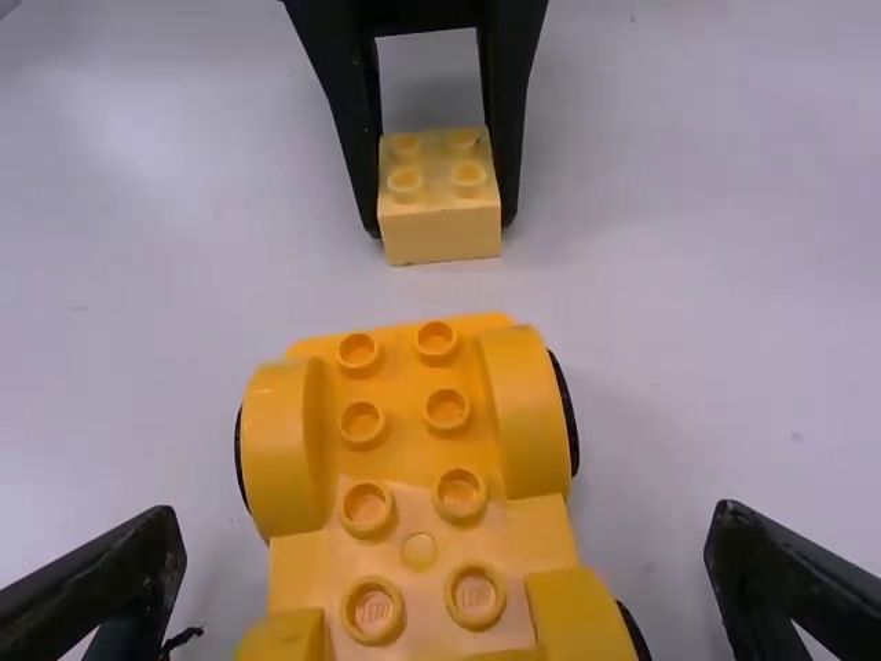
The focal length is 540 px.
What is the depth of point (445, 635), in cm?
8.1
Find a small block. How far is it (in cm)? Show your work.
Location: (441, 238)
Endpoints: (431, 129), (443, 261)
Size in the image = √((443 - 431)² + (261 - 129)²) = 133 px
Actual size ≈ 3.8 cm
Depth = focal length × actual size / size in the image = 540 × 3.8 / 133 = 15.4 cm
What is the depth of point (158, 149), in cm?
20.0
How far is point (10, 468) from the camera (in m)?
0.13
